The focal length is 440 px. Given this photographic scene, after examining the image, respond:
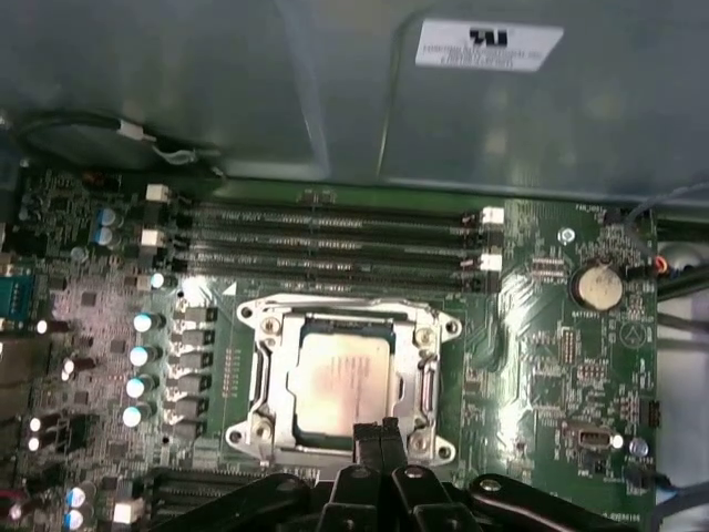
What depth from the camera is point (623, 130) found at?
0.442 feet

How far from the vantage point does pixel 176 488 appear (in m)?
0.191

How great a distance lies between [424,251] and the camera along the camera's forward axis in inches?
7.98

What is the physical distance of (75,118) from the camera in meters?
0.152

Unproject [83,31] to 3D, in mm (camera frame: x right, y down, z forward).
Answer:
(-66, -58, 106)

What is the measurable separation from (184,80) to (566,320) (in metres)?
0.183

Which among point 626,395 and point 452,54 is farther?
point 626,395

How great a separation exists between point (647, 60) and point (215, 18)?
0.098 meters

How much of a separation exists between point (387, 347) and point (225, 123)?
0.111m

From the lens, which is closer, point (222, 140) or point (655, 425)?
point (222, 140)

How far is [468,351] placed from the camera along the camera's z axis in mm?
201

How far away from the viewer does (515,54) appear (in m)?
0.101

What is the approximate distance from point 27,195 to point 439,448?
8.72 inches

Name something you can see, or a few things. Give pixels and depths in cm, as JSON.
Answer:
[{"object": "round coin battery", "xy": [598, 285], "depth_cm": 19.8}, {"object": "cpu cover", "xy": [425, 382], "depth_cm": 19.3}]

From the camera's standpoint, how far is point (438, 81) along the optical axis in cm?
11.5

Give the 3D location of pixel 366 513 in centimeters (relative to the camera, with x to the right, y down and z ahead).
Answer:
(0.3, 5.0, 8.9)

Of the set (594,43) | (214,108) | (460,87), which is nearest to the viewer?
(594,43)

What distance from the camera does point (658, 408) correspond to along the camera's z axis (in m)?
0.194
